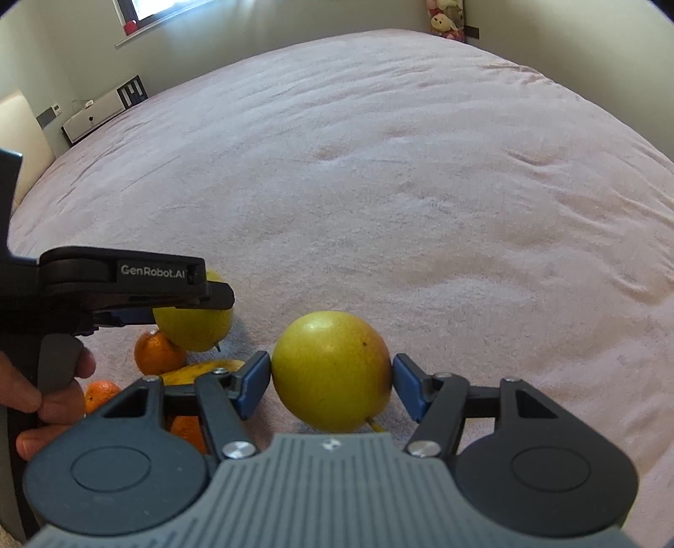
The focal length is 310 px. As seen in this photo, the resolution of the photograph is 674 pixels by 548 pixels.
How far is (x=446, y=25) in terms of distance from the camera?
1500mm

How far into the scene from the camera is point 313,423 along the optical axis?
0.427 feet

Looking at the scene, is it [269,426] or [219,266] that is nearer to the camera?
[269,426]

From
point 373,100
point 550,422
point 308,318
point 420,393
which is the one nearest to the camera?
point 550,422

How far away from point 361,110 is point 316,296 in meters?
0.378

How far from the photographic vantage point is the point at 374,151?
1.253 ft

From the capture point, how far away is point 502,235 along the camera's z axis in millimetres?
261

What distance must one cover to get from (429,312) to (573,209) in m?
0.222

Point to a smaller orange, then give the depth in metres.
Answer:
(100, 391), 0.211 metres

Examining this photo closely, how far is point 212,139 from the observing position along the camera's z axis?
531 millimetres

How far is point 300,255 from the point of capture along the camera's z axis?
0.292 meters

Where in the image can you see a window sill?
(143,31)

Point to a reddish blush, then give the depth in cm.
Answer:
(381, 357), 13.3 cm

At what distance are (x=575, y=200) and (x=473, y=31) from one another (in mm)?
2159

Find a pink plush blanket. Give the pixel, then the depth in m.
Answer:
(421, 189), 0.318 m

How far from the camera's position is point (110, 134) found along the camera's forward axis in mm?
905

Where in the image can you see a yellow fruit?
(198, 370)

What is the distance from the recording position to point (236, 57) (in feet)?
5.308

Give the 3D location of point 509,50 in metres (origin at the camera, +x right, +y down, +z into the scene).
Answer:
(1.082, -1.425, 1.292)

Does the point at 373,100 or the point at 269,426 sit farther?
the point at 373,100

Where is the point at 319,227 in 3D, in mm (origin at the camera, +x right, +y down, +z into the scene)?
(-12, -56, 311)

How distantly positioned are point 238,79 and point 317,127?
24.30 inches
